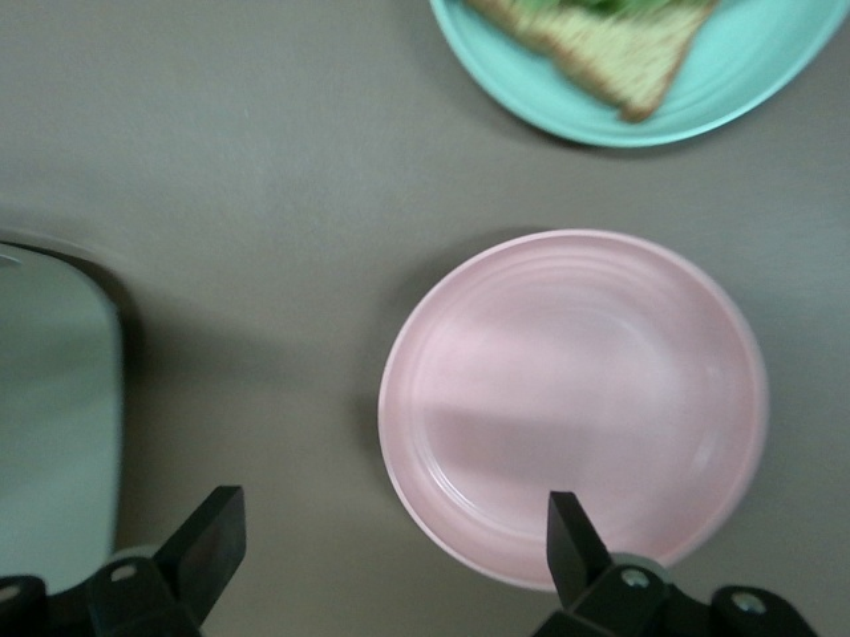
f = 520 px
If you pull the metal toaster toward the centre of the photo, on which side of it are you, left or right?
Answer:
Right.
If a wipe transition reveals the image starting from the right edge, is the gripper revealed after or before the metal toaster?
Answer:
Before.
If the pink plate at column 573, row 406 were pushed to the left in the image, would it end up nearer the photo's centre?
Answer:
Yes.
